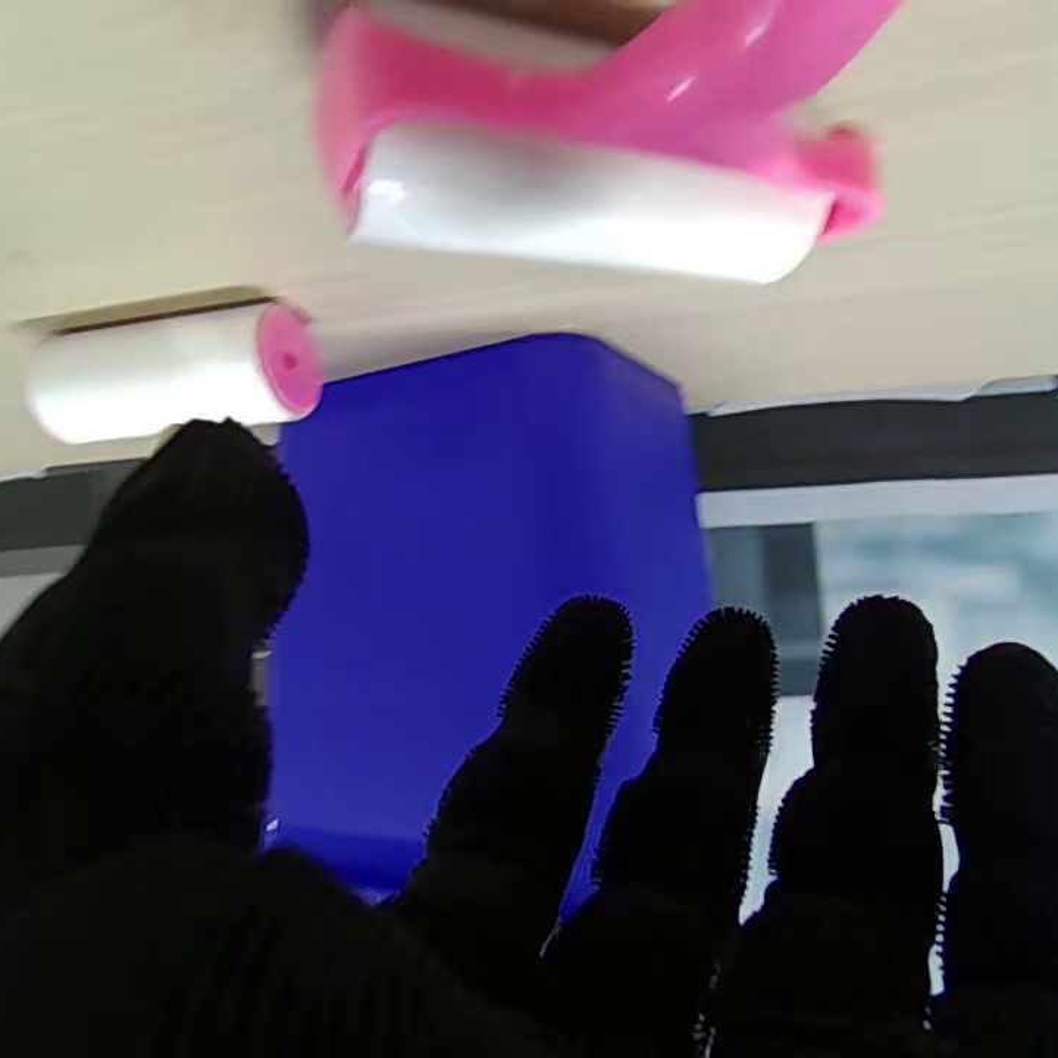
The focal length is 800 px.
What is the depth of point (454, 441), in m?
0.369
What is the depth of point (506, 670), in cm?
34.4
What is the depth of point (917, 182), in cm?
23.5
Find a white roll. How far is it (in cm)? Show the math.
Pixel: (138, 376)
Edge pixels: (26, 392), (317, 356)
Size in the image = √((317 - 26)² + (392 - 356)²) = 293 px
True size ≈ 11.0 cm
Distance = focal length · true size / size in the image = 800 · 11.0 / 293 = 30.0 cm
